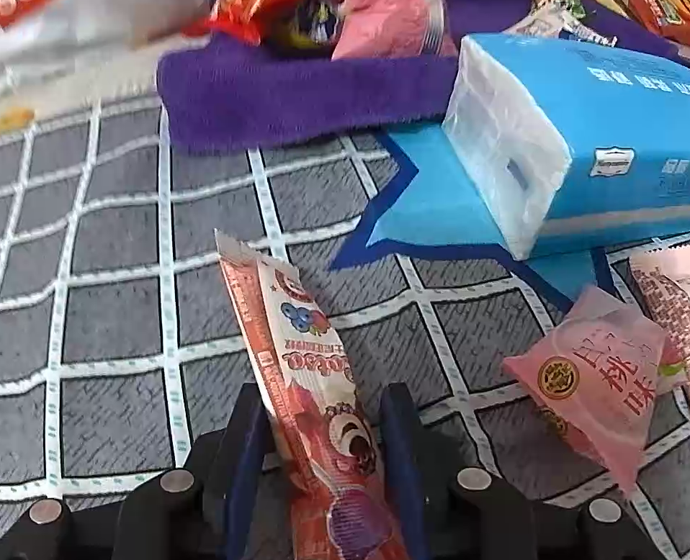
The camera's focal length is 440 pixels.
- Which has the larger depth value, point 656,514 or point 546,21?
= point 546,21
- In this photo, does point 645,283 lie less than 0.2 m from the point the shot was taken from? (Y/N)
= Y
- Point 127,159 farther than point 187,284 by in meters?
= 0.039
- What's the depth to point 23,422 in meters?
= 0.113
- depth from camera for point 395,497
Report lengths in meters.
= 0.087
